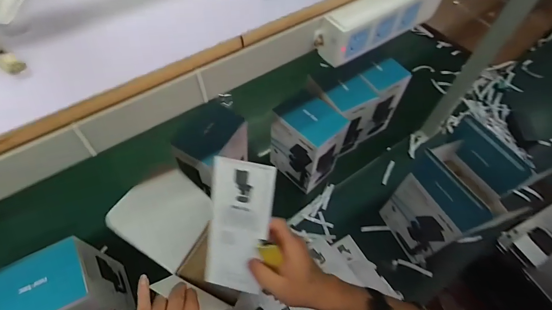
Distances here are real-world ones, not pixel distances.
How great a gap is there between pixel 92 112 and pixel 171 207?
356 mm

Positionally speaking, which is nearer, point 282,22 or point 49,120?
point 49,120

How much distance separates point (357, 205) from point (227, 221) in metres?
0.545

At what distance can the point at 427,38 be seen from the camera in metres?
1.257

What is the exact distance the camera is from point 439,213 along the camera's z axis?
615 mm

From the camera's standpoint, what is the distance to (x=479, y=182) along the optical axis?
0.641 metres

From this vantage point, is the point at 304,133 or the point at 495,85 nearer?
the point at 304,133

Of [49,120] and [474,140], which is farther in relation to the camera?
[474,140]

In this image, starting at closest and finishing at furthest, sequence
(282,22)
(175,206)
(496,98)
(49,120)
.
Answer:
(49,120) < (282,22) < (175,206) < (496,98)

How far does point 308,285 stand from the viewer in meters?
0.389

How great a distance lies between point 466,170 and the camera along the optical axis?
65.7 cm

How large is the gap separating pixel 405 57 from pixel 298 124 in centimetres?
83.6

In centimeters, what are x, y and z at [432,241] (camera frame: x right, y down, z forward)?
(33.6, 18.5, 67.2)

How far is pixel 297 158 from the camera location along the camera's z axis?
0.782m

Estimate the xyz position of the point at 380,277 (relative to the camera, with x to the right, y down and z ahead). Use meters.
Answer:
(0.251, 0.295, 0.752)

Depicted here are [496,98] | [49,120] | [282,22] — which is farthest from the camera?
[496,98]

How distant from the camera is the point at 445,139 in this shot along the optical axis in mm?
961

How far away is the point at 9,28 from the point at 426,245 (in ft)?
2.537

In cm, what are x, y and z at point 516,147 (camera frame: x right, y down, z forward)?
(74.7, -2.4, 97.2)

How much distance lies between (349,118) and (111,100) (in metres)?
0.586

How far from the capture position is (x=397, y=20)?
36.1 centimetres

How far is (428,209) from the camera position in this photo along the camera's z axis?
2.107ft

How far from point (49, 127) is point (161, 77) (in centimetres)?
9.1
